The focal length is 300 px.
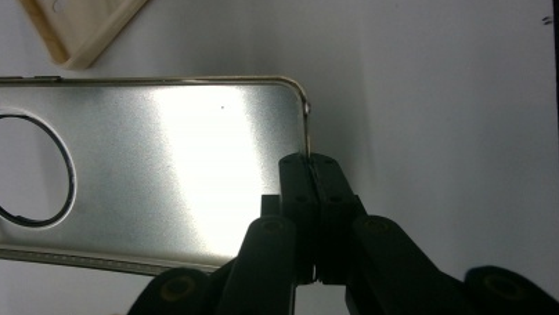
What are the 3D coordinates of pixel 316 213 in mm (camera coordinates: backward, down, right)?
(-76, 14, 9)

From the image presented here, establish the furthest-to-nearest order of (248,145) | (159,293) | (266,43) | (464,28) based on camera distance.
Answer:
(266,43) → (464,28) → (248,145) → (159,293)

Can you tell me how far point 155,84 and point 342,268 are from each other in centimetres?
8.1

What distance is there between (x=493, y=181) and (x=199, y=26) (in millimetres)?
158

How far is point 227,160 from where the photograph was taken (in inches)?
4.08

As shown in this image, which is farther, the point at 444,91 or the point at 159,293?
the point at 444,91

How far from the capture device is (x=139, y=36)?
173mm

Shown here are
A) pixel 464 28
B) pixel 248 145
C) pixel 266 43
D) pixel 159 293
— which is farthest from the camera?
pixel 266 43

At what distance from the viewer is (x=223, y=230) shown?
11.6 cm

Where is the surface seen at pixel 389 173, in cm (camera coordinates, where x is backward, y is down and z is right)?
(-13.8, 0.7, 5.1)

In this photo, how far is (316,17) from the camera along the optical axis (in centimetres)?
13.9

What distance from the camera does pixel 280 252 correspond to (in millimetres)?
61

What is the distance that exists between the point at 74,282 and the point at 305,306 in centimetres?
17.9

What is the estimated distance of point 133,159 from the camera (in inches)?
4.41

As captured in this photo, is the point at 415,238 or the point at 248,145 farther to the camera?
the point at 415,238

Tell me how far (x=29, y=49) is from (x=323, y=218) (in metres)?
0.24

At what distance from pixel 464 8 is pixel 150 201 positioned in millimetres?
147

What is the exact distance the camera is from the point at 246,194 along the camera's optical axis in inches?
4.28

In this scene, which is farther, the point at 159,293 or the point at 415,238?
the point at 415,238

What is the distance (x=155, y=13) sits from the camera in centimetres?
16.7

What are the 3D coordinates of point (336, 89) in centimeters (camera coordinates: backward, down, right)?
(-14.0, -3.2, 2.7)

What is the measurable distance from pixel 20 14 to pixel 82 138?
0.531 feet

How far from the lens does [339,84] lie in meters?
0.14
